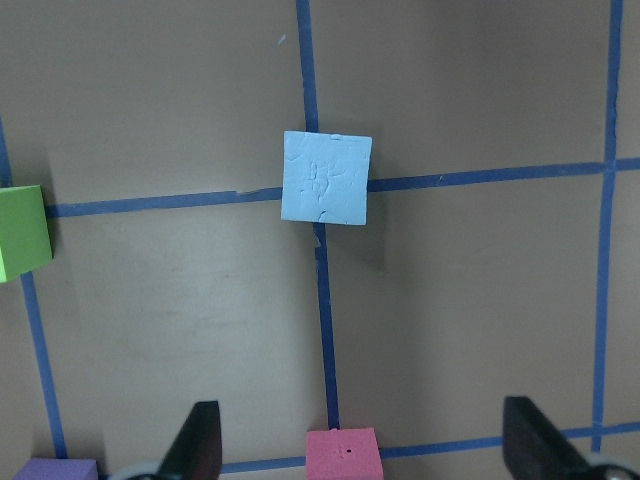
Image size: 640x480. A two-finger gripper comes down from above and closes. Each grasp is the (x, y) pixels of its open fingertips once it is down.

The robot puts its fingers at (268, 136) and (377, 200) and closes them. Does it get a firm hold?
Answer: Yes

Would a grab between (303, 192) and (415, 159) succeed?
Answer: No

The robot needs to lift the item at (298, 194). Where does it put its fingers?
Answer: [[269, 173], [378, 179]]

